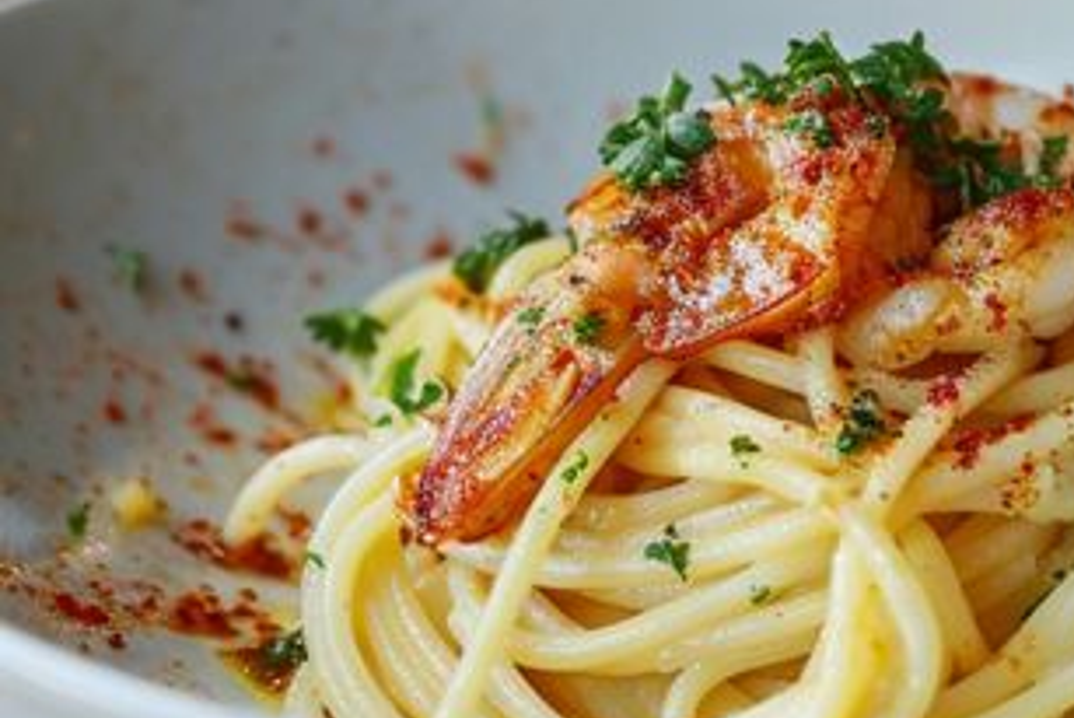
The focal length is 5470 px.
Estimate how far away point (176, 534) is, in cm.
63.4
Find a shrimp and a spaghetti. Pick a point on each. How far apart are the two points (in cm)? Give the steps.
Shrimp: at (676, 288), depth ≈ 61.8 cm
Spaghetti: at (848, 471), depth ≈ 61.7 cm
Gap across the image ≈ 2.8 cm
Depth gap = 61.8 - 61.7 = 0.1 cm
Total distance = sqrt(gap across the image^2 + depth gap^2) = sqrt(2.8^2 + 0.1^2) = 2.8 cm
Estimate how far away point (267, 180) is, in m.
0.691
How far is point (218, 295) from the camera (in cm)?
67.6
